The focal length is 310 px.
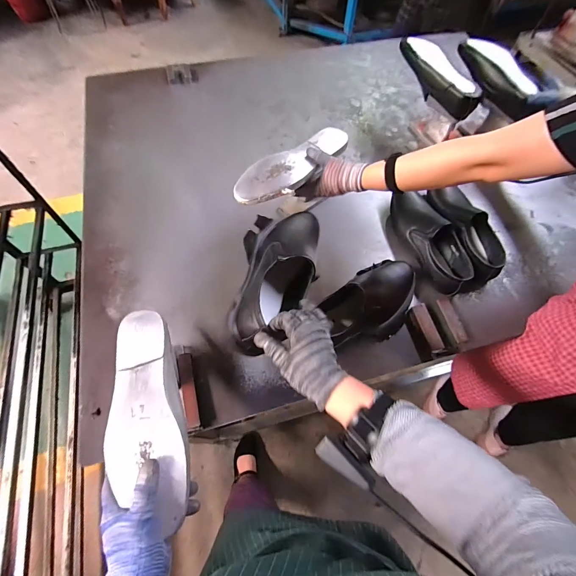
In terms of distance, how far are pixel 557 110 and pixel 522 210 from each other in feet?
1.65

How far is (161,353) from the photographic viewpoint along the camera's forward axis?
45.7 centimetres

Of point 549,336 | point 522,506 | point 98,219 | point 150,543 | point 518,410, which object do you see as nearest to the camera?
point 522,506

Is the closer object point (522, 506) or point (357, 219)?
point (522, 506)

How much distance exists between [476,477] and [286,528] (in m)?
0.41

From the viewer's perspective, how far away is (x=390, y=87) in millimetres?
1076

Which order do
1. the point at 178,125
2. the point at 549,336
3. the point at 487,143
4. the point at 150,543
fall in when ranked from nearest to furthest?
the point at 150,543 → the point at 487,143 → the point at 549,336 → the point at 178,125

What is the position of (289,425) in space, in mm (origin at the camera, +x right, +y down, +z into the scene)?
(4, 539, 1211)

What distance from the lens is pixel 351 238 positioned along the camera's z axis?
793 millimetres

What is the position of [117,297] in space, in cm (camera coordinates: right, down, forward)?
(-37.4, 2.1, 67.8)

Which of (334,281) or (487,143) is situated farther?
(334,281)

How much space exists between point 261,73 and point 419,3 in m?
1.15

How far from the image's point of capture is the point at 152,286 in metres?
0.69

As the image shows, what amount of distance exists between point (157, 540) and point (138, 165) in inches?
34.02

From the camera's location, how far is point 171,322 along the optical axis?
0.65 meters

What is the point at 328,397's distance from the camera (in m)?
0.37

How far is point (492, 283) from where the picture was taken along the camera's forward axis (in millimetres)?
732

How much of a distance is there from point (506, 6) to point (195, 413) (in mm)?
2225

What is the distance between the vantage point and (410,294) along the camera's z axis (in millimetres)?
681

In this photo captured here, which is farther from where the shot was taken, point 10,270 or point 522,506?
point 10,270

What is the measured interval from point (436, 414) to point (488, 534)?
3.638ft

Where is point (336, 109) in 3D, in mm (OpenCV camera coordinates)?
(158, -578, 997)

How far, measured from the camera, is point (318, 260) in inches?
30.09
